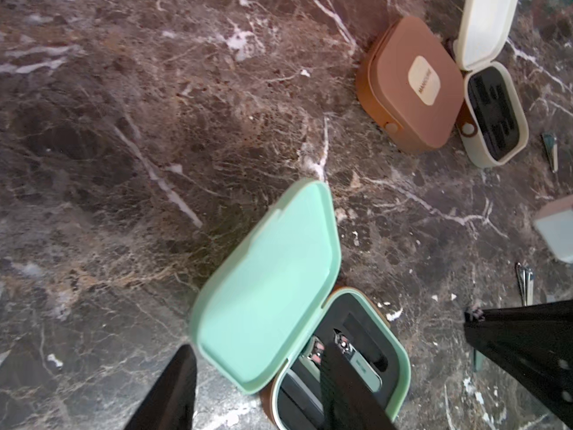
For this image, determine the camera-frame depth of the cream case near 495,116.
38.7 cm

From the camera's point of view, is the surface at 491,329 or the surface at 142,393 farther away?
The surface at 491,329

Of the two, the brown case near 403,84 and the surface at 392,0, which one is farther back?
The surface at 392,0

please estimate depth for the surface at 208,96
21.4 cm

